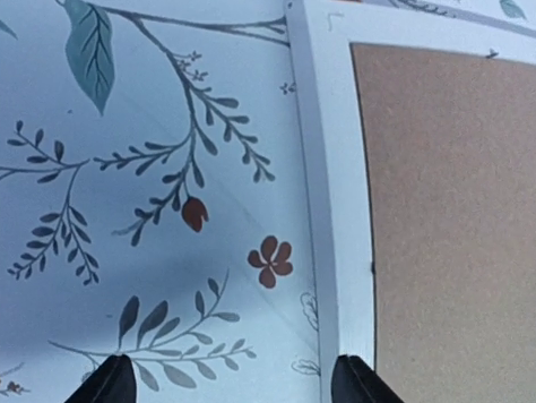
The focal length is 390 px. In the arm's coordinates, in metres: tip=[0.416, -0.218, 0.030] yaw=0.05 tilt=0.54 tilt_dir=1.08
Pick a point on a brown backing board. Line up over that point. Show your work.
Brown backing board: at (483, 145)
Where the gripper would land: (208, 336)
Offset right in the picture ≈ 0.125 m
Offset up in the picture ≈ 0.068 m
Picture right, in the arm's axes = (cos(yaw), sin(yaw)) = (cos(0.05), sin(0.05)) = (0.999, 0.050)
Picture up, in the arm's axes = (-sin(yaw), cos(yaw)) = (-0.050, 0.999)
Move = offset right × picture right + offset up × picture up = 0.125 × (0.999, 0.050) + 0.068 × (-0.050, 0.999) = (0.121, 0.074) m
New position = tip + move = (0.416, -0.218) + (0.121, 0.074) = (0.537, -0.144) m
Length of the move = √(0.121² + 0.074²) = 0.142 m
Lined up before the move (within 0.02 m)? 0.142 ≥ 0.02, so no
